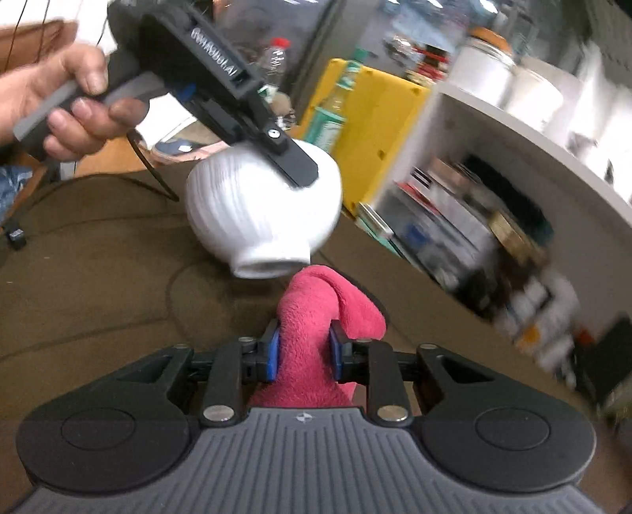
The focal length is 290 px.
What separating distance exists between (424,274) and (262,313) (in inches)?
8.50

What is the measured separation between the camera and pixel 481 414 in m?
0.048

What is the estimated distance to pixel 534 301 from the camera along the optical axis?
304mm

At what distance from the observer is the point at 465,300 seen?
1.028 ft

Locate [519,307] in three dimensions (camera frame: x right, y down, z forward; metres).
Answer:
(0.287, 0.065, 0.319)

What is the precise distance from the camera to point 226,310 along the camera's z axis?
0.206 meters

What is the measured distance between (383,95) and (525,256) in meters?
0.297

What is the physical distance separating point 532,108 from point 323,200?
1.098 ft

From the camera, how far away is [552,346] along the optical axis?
0.268 m

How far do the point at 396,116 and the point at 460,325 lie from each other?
0.283 meters

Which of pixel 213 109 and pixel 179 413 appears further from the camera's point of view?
pixel 213 109

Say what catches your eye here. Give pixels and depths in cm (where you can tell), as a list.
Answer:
- bowl (263, 210): 16.8 cm
- table (99, 277): 17.7 cm
- pink cloth (312, 336)

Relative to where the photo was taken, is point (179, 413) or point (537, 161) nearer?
point (179, 413)

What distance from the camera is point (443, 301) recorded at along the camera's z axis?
0.293 m

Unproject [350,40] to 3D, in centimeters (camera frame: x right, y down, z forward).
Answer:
(14.8, -73.5, 78.3)

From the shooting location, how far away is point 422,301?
29.0cm

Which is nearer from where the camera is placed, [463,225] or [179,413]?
[179,413]

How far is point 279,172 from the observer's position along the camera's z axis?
0.554 ft
